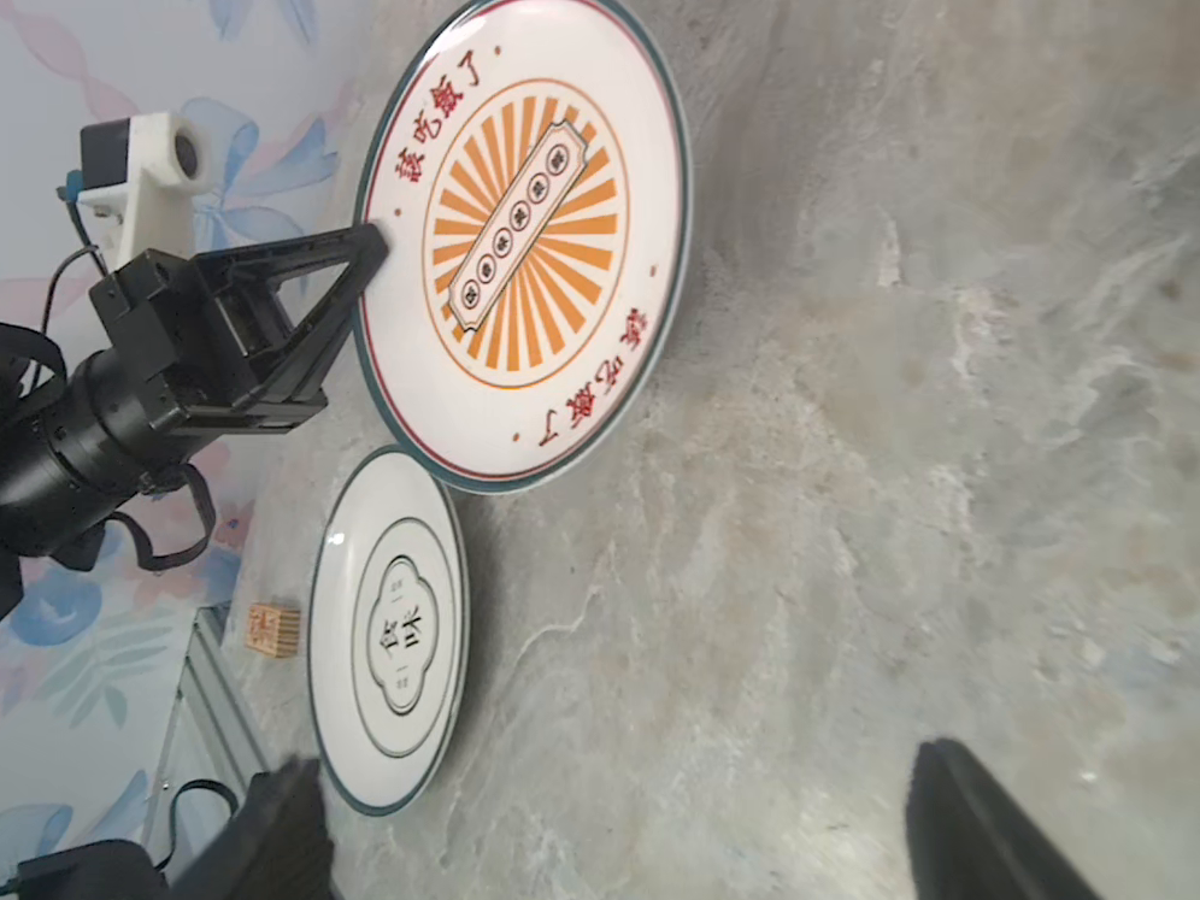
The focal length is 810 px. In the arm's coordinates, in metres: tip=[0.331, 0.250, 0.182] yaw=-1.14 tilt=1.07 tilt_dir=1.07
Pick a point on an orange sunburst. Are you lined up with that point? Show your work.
Orange sunburst: pixel (528, 236)
Where the gripper would land if lowered vertically: (1111, 716)
Gap right in the picture ≈ -0.152 m
Gap up in the picture ≈ 0.151 m
Picture right, in the arm's axes = (cos(yaw), sin(yaw)) = (cos(-1.14), sin(-1.14)) = (0.418, -0.909)
Picture up, in the arm's axes = (-sin(yaw), cos(yaw)) = (0.909, 0.418)
Move = gap right × picture right + gap up × picture up = -0.152 × (0.418, -0.909) + 0.151 × (0.909, 0.418) = (0.074, 0.201) m
Goal = tip + move = (0.331, 0.250) + (0.074, 0.201) = (0.405, 0.451) m
Distance to move = √(0.074² + 0.201²) = 0.214 m
Lined up (within 0.02 m)? 0.214 ≥ 0.02, so no
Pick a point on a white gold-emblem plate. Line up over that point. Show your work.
White gold-emblem plate: pixel (389, 628)
Where the gripper would land if lowered vertically: (1111, 716)
Gap right in the picture ≈ -0.366 m
Gap up in the picture ≈ 0.020 m
Picture right, in the arm's axes = (cos(yaw), sin(yaw)) = (cos(-1.14), sin(-1.14)) = (0.418, -0.909)
Picture up, in the arm's axes = (-sin(yaw), cos(yaw)) = (0.909, 0.418)
Move = gap right × picture right + gap up × picture up = -0.366 × (0.418, -0.909) + 0.020 × (0.909, 0.418) = (-0.135, 0.341) m
Goal = tip + move = (0.331, 0.250) + (-0.135, 0.341) = (0.196, 0.591) m
Distance to move = √((-0.135)² + 0.341²) = 0.367 m
Already lined up (within 0.02 m)? 0.367 ≥ 0.02, so no
